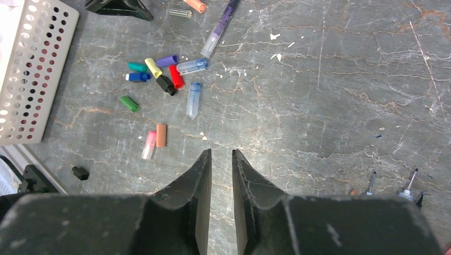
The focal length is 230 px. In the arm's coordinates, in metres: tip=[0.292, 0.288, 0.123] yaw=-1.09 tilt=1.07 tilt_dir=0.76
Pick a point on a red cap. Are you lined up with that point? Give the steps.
Red cap: at (177, 81)
Spot straight below the gripper: (268, 154)
Gap right in the picture ~ -0.117 m
Gap up in the picture ~ 0.096 m
Picture right, in the arm's axes = (cos(yaw), sin(yaw)) = (cos(-1.09), sin(-1.09)) = (0.462, -0.887)
Picture up, in the arm's axes = (-sin(yaw), cos(yaw)) = (0.887, 0.462)
Move = gap right * picture right + gap up * picture up = -0.117 * (0.462, -0.887) + 0.096 * (0.887, 0.462) = (0.031, 0.148) m
Goal = tip + move = (0.292, 0.288) + (0.031, 0.148) = (0.323, 0.436) m
Distance to move = sqrt(0.031**2 + 0.148**2) = 0.151 m
Lined up (within 0.02 m)? 0.151 >= 0.02, so no
